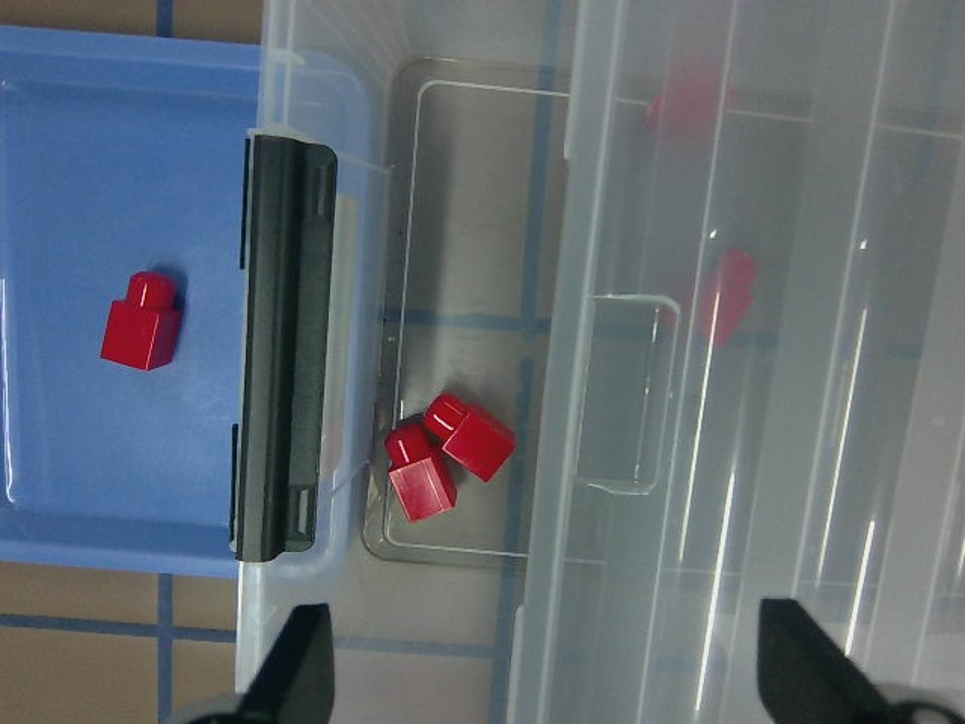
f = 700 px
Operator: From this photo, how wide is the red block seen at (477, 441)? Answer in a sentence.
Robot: The breadth of the red block seen at (477, 441) is about 36 millimeters.
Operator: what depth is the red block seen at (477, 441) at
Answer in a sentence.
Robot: By my estimate, the red block seen at (477, 441) is 433 millimeters from the camera.
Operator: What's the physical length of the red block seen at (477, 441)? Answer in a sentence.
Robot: Physically, the red block seen at (477, 441) is about 58 millimeters in length.
